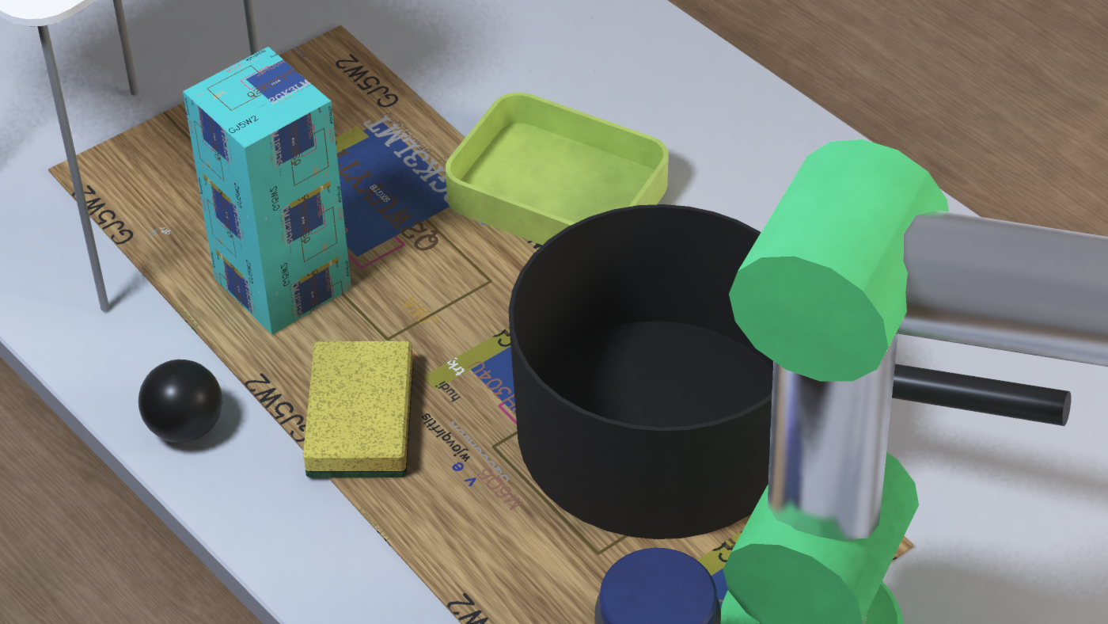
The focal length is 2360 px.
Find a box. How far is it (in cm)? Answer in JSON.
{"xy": [270, 188], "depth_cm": 158.7}
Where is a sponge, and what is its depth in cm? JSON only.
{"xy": [358, 409], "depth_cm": 160.2}
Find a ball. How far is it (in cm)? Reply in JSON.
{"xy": [180, 401], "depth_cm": 157.9}
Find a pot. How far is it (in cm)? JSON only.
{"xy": [668, 362], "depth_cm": 165.5}
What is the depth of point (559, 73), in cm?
187.2
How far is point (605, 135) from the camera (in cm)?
179.0
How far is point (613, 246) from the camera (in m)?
1.622
